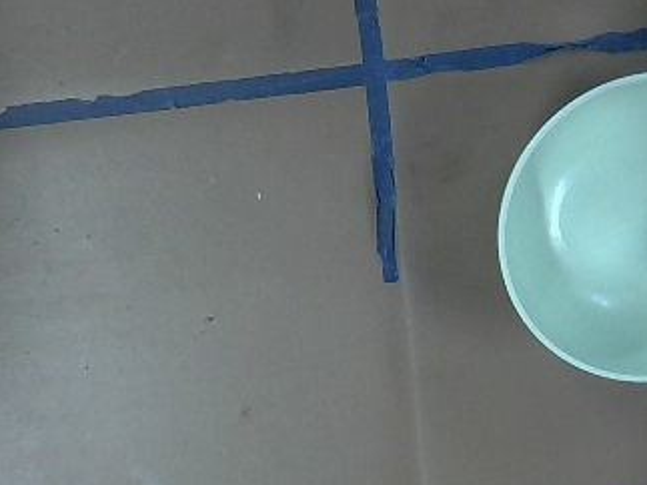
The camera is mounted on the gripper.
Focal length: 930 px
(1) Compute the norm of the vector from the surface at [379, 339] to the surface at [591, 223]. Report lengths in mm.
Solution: 116 mm
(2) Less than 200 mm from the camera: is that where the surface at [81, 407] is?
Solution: No
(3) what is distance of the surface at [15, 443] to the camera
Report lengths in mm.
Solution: 468 mm
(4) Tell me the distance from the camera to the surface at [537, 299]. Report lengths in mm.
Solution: 425 mm
